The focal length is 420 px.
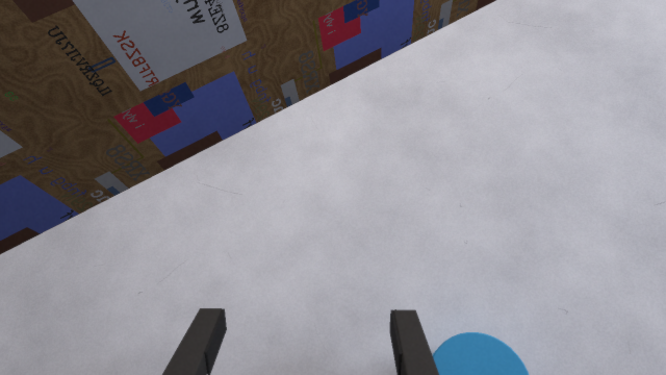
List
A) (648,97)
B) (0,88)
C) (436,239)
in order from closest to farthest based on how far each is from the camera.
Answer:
(436,239)
(648,97)
(0,88)

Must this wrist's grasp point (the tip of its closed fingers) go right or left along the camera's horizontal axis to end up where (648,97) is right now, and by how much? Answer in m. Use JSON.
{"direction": "right", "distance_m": 0.174}

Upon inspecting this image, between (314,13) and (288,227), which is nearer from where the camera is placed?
(288,227)

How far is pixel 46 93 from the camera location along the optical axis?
0.42 metres

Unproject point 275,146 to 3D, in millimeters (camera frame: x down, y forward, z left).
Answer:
(-22, 229, 31)

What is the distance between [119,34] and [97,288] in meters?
0.31

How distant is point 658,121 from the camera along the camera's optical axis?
0.695 feet

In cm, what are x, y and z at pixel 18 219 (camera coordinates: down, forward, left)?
(4.0, 52.6, 39.4)

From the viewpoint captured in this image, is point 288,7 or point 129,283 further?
point 288,7

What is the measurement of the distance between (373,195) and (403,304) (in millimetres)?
55

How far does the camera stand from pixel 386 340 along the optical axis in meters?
0.18

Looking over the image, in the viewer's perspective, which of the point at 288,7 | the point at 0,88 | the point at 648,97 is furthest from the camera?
the point at 288,7

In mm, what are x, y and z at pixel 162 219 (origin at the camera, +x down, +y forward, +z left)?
(16, 214, 87)

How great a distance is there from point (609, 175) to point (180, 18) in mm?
408

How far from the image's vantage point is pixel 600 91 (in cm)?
22.4

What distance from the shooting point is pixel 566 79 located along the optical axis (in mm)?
230

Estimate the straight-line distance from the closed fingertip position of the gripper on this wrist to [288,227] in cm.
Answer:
5.9

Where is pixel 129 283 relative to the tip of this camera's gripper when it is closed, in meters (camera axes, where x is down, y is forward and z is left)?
(-0.003, 0.045, 0.087)

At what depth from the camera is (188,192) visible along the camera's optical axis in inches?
8.68

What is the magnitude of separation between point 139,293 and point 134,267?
0.55 inches

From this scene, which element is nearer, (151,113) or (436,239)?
(436,239)

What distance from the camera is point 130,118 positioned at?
1.630ft

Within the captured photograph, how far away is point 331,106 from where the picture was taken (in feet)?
0.78

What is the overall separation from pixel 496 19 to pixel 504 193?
120 millimetres

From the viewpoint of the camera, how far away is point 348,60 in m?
0.61

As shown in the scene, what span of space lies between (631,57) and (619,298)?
5.46 inches
